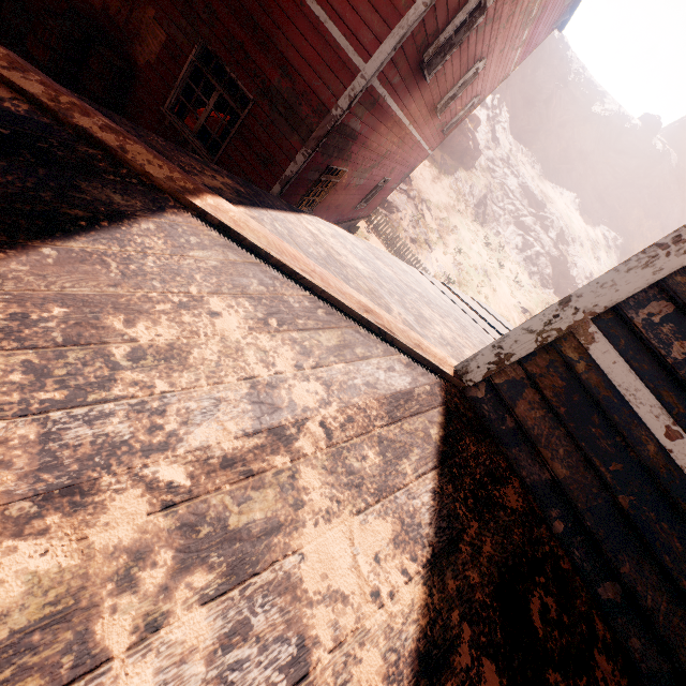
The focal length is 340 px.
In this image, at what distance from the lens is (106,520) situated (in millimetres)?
969

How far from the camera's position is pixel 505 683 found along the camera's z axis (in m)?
1.33

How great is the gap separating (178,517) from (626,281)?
2.36 meters

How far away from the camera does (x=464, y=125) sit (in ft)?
105

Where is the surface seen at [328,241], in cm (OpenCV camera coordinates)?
(-14, -95, 321)

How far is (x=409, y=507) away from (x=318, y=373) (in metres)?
0.75

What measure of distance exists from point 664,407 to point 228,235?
2.47 m

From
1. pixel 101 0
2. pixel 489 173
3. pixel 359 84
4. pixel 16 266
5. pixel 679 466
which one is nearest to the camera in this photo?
pixel 16 266

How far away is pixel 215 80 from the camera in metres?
6.34

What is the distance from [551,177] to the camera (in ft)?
153

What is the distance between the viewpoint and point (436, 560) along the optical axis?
147cm

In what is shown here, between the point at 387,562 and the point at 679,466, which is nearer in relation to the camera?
the point at 387,562

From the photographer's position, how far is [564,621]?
5.49ft

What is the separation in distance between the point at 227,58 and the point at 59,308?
23.0 feet

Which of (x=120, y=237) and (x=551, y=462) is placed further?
(x=551, y=462)

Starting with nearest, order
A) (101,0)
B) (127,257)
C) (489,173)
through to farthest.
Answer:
(127,257) → (101,0) → (489,173)

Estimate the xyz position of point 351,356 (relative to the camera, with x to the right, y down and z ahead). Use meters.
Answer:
(0.04, 0.07, 1.92)

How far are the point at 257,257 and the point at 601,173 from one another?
66781 mm

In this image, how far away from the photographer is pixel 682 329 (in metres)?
1.74

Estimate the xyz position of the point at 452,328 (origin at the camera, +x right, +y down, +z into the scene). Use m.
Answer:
(1.16, -0.15, 3.61)

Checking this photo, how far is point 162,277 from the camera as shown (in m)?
1.52

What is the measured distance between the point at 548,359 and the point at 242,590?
77.4 inches

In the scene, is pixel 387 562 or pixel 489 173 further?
pixel 489 173
